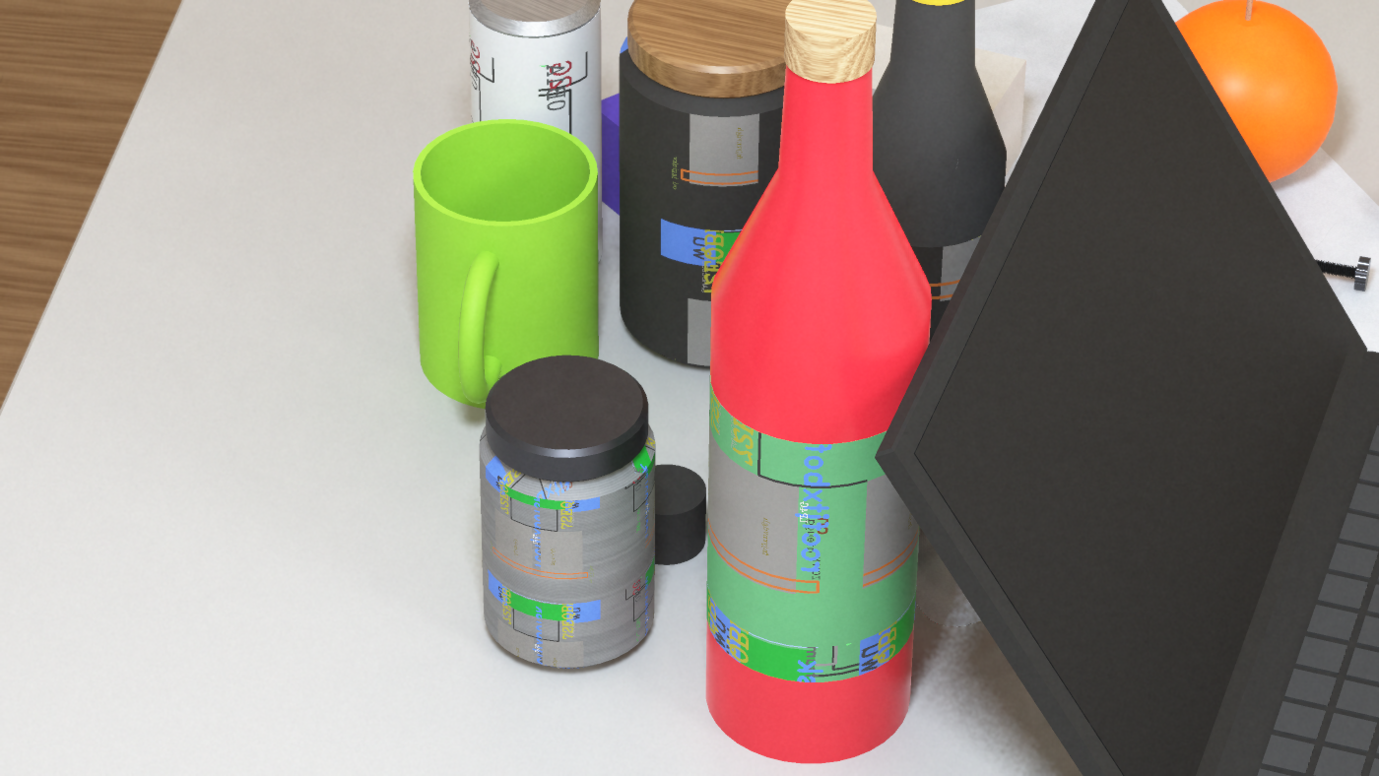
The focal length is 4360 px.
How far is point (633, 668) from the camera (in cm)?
162.9
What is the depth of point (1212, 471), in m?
1.628
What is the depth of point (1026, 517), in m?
1.507
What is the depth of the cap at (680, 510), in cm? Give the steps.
Physical size ≈ 3.7 cm
Edge pixels: (680, 466), (680, 562)
Apparent size = 562 − 466 = 96 px
Depth = focal length × physical size ÷ apparent size = 4360 × 3.7 ÷ 96 = 168.0 cm
